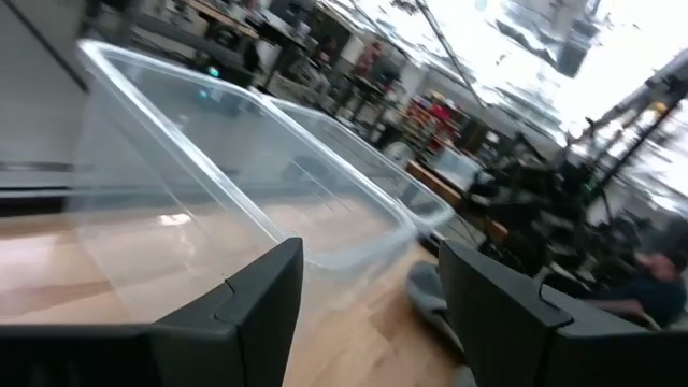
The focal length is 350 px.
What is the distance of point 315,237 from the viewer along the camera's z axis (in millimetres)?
376

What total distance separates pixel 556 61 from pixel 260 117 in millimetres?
4649

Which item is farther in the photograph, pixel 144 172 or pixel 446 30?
pixel 446 30

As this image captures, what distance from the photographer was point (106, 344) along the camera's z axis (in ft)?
0.111

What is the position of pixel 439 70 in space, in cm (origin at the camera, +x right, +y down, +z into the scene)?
(119.1, -162.9, 446.9)

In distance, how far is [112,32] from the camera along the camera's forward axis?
10.411ft

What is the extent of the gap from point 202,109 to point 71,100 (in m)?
2.595

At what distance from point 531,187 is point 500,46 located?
4.357m

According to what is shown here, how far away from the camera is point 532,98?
4.212 m

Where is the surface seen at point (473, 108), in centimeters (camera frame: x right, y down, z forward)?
(162.7, -114.0, 445.1)

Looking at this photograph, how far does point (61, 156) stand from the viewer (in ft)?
5.713

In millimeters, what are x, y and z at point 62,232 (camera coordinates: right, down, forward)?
(-238, 30, 288)

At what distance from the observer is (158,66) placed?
11.90 inches

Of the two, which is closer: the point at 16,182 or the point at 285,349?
the point at 285,349

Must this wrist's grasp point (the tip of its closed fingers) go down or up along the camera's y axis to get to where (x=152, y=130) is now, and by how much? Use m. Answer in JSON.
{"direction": "up", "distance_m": 0.059}

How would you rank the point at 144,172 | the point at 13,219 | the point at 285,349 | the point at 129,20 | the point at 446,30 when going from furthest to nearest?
the point at 446,30
the point at 129,20
the point at 13,219
the point at 144,172
the point at 285,349

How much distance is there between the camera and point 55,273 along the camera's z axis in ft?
0.836

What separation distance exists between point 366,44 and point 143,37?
2.607m

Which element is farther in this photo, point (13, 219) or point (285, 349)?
point (13, 219)

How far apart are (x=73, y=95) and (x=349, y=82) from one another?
3.150 m

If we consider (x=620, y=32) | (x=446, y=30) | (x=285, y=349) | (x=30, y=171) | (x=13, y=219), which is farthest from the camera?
(x=446, y=30)

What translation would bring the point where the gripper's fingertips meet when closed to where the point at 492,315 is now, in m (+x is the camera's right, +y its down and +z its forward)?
(0.022, 0.007, -0.033)

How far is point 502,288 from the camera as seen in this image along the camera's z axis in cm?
7.3

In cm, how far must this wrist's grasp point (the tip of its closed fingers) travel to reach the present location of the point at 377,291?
40.5

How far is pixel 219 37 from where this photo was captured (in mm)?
3586

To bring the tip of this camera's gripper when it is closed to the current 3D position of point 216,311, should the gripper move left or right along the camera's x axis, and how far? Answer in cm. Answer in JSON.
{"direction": "left", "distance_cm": 3.3}

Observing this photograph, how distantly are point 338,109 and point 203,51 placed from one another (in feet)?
6.234
